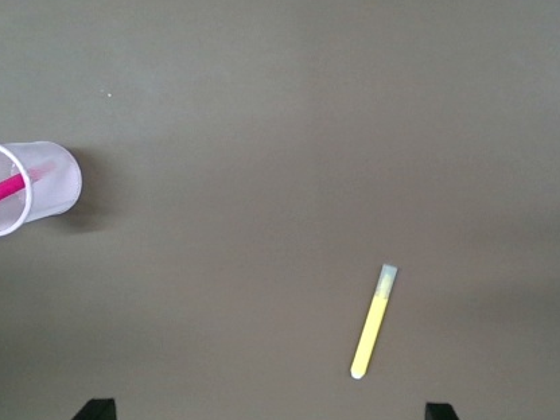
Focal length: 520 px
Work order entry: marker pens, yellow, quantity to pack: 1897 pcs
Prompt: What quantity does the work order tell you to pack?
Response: 1897 pcs

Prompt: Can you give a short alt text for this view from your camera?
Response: A yellow pen lies on a plain grey-brown surface, with a whitish cup holding a pink pen at the left edge.

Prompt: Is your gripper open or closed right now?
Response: Open

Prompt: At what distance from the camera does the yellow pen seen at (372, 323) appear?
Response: 563mm

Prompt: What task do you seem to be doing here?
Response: Putting pens into a cup

